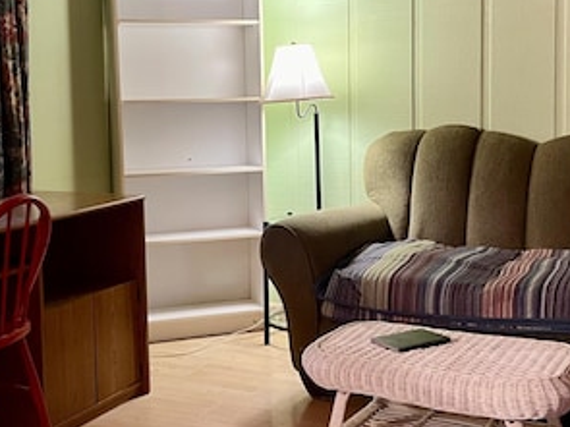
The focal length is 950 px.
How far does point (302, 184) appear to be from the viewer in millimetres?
4595

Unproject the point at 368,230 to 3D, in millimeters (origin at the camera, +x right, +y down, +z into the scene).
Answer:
(328, 67, 3798)

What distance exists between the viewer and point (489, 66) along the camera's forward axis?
161 inches

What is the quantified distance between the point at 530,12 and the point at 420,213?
966 millimetres

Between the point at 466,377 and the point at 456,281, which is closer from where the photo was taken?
the point at 466,377

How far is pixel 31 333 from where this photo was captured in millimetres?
3218

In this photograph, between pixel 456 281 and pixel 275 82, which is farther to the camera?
pixel 275 82

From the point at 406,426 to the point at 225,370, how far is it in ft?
4.33

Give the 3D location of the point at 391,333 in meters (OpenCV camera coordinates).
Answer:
(0.31, 0.35, 2.83)

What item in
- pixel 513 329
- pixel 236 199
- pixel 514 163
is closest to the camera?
pixel 513 329

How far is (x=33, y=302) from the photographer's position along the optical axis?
3.17 meters

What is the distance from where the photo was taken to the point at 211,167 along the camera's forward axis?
452cm

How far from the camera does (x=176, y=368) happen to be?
402 cm

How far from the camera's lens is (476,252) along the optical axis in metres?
3.63

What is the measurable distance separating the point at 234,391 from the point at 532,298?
3.99 feet

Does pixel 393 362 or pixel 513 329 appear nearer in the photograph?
pixel 393 362

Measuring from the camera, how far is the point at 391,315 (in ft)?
10.9

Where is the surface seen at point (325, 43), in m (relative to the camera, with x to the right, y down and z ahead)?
(0.19, -0.80, 4.45)

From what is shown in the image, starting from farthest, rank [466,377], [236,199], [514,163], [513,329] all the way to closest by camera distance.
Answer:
[236,199] > [514,163] > [513,329] > [466,377]

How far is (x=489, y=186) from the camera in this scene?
150 inches

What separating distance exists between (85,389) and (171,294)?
3.81ft

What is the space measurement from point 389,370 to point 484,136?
1.66 metres

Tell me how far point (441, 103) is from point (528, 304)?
4.40ft
